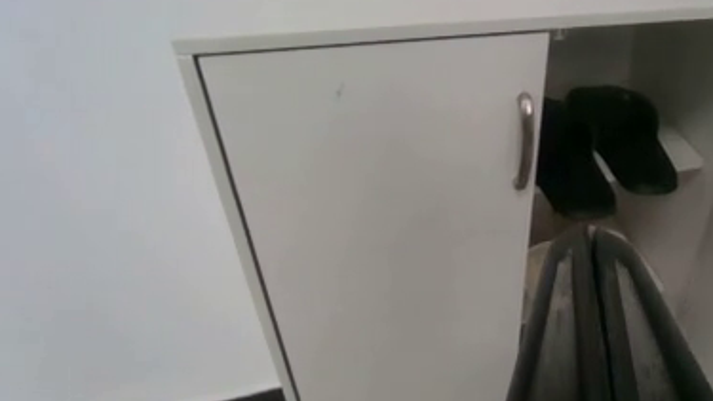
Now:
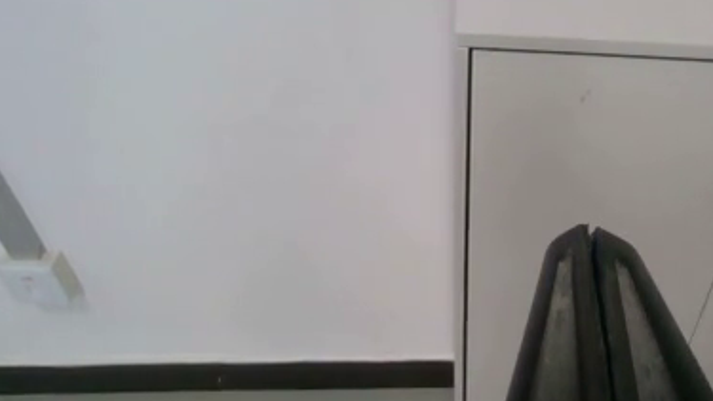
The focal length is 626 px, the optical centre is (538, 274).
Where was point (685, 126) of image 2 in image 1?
[455, 106]
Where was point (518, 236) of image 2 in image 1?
[310, 246]
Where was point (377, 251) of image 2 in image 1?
[190, 286]
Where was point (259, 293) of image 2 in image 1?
[60, 358]
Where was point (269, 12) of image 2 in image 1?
out of view
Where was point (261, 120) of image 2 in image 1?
[6, 166]
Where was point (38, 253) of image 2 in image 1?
out of view
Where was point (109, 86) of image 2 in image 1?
out of view
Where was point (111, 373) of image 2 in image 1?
out of view
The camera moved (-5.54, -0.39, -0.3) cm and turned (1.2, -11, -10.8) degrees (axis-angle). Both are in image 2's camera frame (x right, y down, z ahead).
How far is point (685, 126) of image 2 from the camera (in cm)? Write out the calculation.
In image 1: (455, 106)
Lens distortion: small
Corrected for the turn = (455, 106) rotated by (-1.2, 11, 10.8) degrees = (607, 119)
Shift in x = 607 - 685 = -78 px
Pixels from centre = 607 - 538 = 69 px
Depth = (focal length * move right - pixels from centre * move ahead) / shift = (626 * (-5.54) - 69 * (-0.3)) / (-78) = (-3468.04 - (-20.7)) / (-78) = -3447.34 / (-78) = 44.2 cm
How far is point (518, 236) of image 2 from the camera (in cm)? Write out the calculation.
In image 1: (310, 246)
Lens distortion: small
Corrected for the turn = (310, 246) rotated by (-1.2, 11, 10.8) degrees = (446, 231)
Shift in x = 446 - 518 = -72 px
Pixels from centre = 446 - 538 = -92 px
Depth = (focal length * move right - pixels from centre * move ahead) / shift = (626 * (-5.54) - (-92) * (-0.3)) / (-72) = (-3468.04 - 27.6) / (-72) = -3495.64 / (-72) = 48.6 cm
